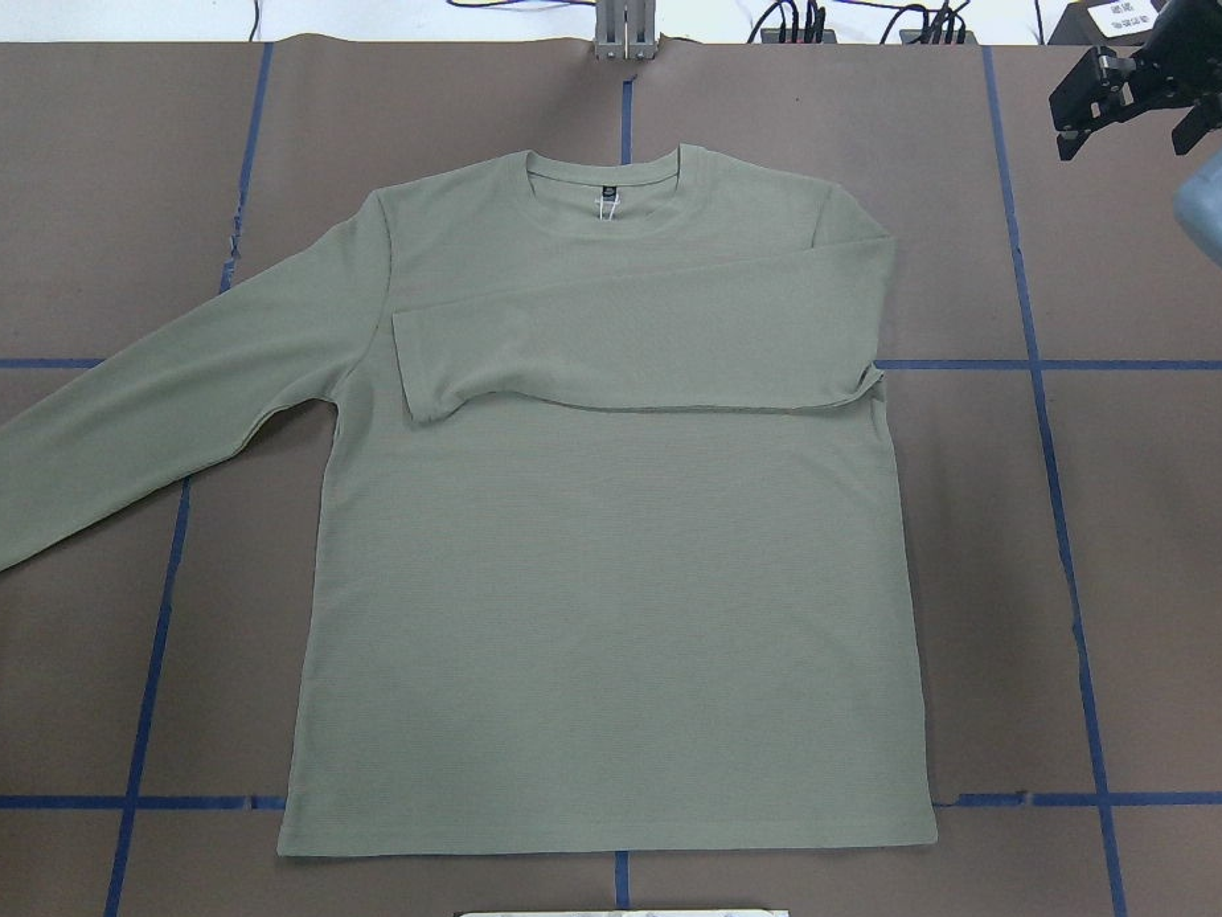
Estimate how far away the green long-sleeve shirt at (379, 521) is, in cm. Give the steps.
Edges: (372, 189), (386, 853)
True size: about 63.3 cm
Size in pixels = sqrt((386 - 372)^2 + (853 - 189)^2) = 664 px
Focal length: about 920 px
Distance from the camera = focal length * true size / size in pixels = 920 * 63.3 / 664 = 87.7 cm
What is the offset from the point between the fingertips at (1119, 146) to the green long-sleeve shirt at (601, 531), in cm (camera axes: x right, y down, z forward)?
-41.0, 30.7, 11.2
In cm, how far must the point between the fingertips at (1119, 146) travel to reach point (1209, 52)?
14.6
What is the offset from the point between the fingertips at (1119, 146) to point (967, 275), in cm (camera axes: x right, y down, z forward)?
-4.5, 5.5, 21.5
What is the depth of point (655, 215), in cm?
95.1
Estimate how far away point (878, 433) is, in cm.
86.3
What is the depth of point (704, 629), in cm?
80.3
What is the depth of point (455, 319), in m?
0.908
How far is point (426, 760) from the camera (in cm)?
76.2
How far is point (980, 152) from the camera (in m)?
0.988
